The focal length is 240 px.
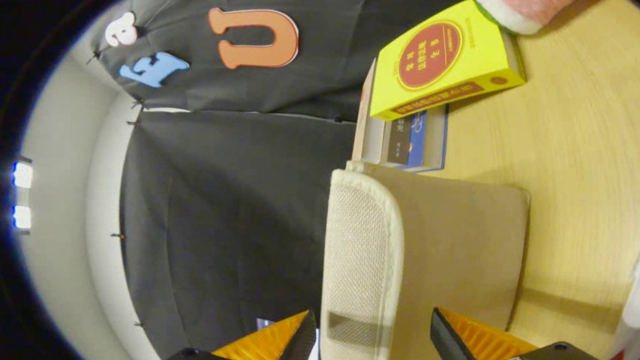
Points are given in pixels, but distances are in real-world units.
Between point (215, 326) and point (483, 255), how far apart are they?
136.4 centimetres

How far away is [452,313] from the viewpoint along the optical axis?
0.326 ft

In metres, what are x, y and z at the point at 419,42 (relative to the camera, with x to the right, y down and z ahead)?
(0.133, -0.252, 0.292)

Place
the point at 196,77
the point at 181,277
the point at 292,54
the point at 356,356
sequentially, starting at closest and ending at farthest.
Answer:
the point at 356,356, the point at 292,54, the point at 196,77, the point at 181,277

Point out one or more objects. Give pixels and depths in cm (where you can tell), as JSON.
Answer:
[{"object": "wooden table", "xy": [603, 117]}, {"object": "beige fabric storage box", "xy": [468, 244], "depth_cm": 13.3}]

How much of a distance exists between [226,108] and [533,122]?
113.8 cm

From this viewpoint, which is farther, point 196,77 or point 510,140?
point 196,77

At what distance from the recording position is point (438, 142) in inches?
13.35

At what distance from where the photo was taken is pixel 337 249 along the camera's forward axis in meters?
0.12

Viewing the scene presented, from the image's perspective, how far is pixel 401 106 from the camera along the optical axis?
0.34 meters

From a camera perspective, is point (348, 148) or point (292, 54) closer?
point (292, 54)

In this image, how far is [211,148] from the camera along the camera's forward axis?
1020 mm

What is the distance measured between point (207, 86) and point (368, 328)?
1.08 meters

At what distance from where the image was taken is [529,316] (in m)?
0.12

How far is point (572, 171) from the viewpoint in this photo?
0.11 metres

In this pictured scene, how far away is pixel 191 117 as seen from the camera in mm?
1049

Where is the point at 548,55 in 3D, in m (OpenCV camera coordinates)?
(0.211, -0.162, 0.124)

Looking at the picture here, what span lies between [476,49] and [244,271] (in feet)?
3.69
